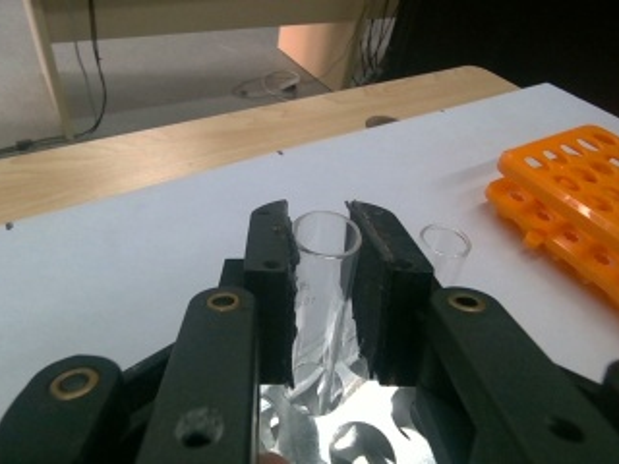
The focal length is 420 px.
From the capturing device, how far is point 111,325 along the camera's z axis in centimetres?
21.0

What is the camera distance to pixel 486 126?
0.44 meters

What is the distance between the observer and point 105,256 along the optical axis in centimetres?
24.1

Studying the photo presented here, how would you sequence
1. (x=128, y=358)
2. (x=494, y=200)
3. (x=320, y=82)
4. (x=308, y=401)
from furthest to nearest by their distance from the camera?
1. (x=320, y=82)
2. (x=494, y=200)
3. (x=128, y=358)
4. (x=308, y=401)

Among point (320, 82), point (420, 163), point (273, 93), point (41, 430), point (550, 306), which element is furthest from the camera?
point (320, 82)

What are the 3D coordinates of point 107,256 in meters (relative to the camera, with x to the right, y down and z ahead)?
(-0.120, 0.014, 0.241)

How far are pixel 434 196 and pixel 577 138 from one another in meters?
0.12

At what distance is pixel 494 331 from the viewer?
0.223ft

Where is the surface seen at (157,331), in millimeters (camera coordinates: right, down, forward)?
(-79, 52, 213)

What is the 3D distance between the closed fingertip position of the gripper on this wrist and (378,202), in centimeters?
21.7

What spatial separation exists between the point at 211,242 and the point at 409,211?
0.485 ft

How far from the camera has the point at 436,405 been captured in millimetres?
76

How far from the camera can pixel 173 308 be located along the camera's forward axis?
0.736ft

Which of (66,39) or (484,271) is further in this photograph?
(66,39)

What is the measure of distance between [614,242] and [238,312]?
268mm

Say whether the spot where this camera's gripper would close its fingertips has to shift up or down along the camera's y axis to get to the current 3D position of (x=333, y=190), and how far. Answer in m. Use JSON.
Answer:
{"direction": "up", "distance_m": 0.034}

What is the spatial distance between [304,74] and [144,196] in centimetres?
189.3

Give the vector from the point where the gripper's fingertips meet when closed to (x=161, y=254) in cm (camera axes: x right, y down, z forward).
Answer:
(-9.1, 1.2, 13.8)

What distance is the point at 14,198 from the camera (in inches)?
11.36

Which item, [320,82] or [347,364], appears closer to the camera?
[347,364]

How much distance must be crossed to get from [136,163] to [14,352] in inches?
7.38

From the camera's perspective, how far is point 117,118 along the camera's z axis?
152.7 cm

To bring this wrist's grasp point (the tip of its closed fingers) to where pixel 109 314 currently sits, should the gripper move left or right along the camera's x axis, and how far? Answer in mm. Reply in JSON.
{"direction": "left", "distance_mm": 107}

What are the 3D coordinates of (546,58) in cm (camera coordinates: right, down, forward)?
(61.2, -45.0, 113.4)

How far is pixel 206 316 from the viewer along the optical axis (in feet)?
0.23

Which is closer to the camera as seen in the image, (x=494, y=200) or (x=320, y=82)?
(x=494, y=200)

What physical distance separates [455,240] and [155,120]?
1620mm
